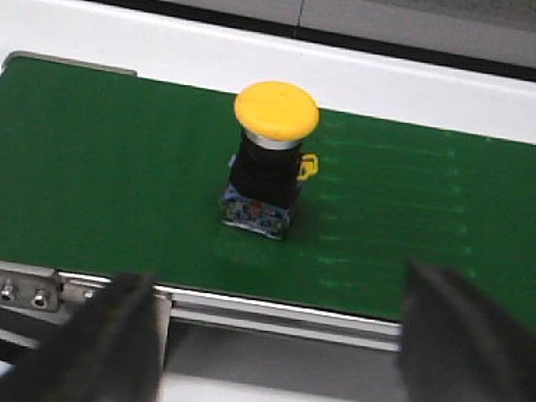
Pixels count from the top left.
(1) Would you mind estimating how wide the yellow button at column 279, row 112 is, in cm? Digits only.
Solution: 4
